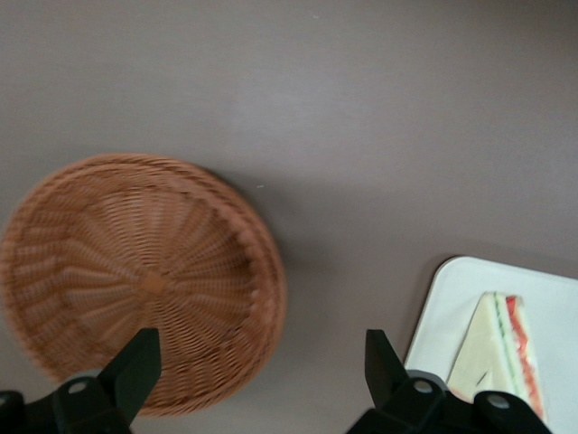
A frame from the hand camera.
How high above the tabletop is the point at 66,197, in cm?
It's 3.9 centimeters up.

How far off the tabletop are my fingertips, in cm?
The drop is 24.6 centimeters.

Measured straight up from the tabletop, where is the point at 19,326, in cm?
Its height is 5.1 centimeters.

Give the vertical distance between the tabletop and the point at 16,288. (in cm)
Its height is 4.6 centimeters.

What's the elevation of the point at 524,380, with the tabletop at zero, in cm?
It's 8.3 centimeters up.

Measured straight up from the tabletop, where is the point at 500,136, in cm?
Its height is 0.0 centimeters.

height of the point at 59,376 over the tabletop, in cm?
Its height is 5.1 centimeters.

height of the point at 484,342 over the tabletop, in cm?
It's 3.4 centimeters up.

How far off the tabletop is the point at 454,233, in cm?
Its height is 0.0 centimeters.

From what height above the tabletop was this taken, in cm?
The camera is at 39.4 centimeters.

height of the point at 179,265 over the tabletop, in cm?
It's 1.7 centimeters up.

